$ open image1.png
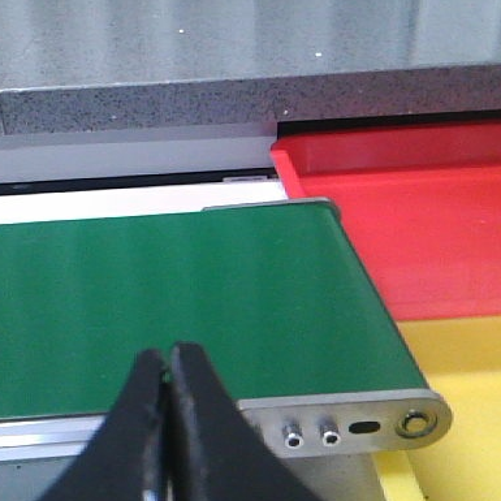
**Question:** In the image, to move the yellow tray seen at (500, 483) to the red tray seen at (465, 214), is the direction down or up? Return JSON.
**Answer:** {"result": "up"}

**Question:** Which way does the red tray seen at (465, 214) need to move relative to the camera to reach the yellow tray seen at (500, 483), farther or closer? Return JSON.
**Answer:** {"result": "closer"}

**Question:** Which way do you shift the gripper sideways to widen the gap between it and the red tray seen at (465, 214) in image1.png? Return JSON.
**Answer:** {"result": "left"}

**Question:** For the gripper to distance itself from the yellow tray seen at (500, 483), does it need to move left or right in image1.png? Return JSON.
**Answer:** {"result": "left"}

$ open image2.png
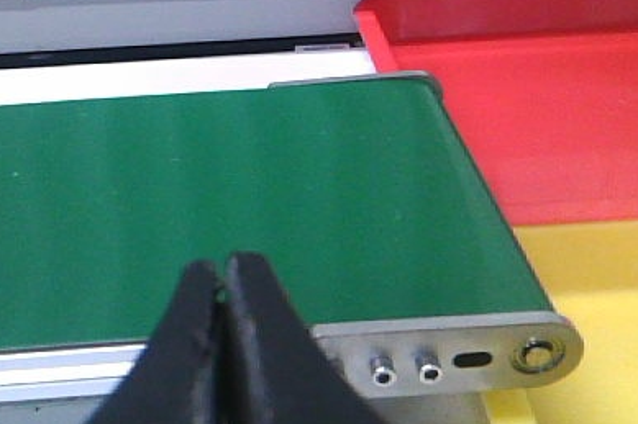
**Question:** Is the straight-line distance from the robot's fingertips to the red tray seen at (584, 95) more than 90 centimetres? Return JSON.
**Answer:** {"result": false}

